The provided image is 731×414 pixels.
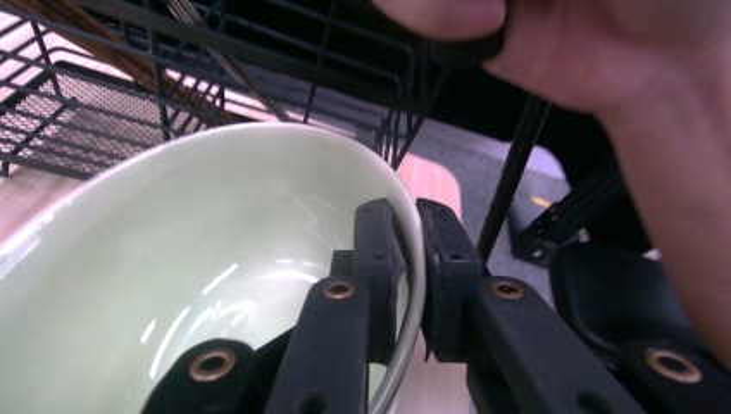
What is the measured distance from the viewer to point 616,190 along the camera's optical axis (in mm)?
1035

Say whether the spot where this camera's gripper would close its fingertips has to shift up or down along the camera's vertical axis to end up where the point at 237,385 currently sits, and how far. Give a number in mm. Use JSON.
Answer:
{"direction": "down", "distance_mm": 18}

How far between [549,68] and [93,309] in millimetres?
167

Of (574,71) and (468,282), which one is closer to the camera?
(468,282)

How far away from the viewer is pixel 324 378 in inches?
2.00

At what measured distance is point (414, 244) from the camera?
0.09m

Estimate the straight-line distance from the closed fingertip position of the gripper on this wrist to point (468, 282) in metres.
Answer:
0.04

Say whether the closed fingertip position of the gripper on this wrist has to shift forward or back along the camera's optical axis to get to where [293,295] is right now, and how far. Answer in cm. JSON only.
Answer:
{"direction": "forward", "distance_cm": 5.9}

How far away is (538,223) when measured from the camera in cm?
127.1

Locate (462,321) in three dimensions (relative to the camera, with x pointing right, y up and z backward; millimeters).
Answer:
(20, -24, -77)

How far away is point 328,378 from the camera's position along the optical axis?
0.05 meters

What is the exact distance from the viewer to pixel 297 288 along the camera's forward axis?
17.4 cm

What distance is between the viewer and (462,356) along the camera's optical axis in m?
0.08

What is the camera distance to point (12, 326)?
9.0cm

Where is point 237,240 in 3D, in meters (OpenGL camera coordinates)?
(-0.059, -0.016, -0.171)

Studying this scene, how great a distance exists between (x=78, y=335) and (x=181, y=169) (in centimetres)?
6.5

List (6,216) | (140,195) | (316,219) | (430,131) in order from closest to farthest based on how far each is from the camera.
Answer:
(140,195)
(316,219)
(6,216)
(430,131)

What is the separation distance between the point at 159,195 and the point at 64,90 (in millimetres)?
175

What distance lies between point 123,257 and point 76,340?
0.03 meters

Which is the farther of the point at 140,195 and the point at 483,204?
the point at 483,204

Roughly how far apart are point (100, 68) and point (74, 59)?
0.03 metres

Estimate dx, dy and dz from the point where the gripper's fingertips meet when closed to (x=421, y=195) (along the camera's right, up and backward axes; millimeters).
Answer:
(36, 16, -194)

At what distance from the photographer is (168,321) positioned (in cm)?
15.1

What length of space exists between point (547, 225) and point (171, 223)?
128.1 cm

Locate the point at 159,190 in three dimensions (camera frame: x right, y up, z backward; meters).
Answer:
(-0.078, 0.006, -0.140)

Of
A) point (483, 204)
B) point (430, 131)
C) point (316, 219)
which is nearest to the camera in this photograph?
point (316, 219)
